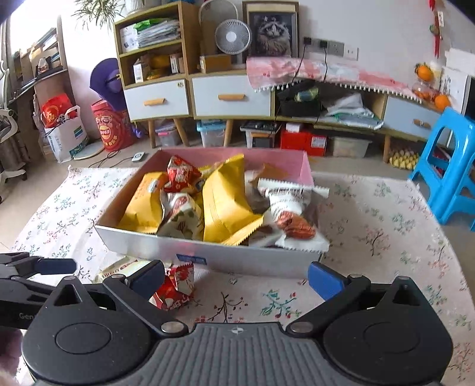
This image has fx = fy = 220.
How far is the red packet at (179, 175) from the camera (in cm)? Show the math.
Real size ~ 4.2 cm
Edges: (167, 173), (198, 179)
Apparent size = sqrt((198 - 167)**2 + (179 - 173)**2) = 32 px
Distance from the camera = focal length * real size / apparent size = 220 * 4.2 / 32 = 28.9 cm
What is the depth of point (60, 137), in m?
1.123
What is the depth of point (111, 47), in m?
0.945
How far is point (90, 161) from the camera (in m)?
1.199
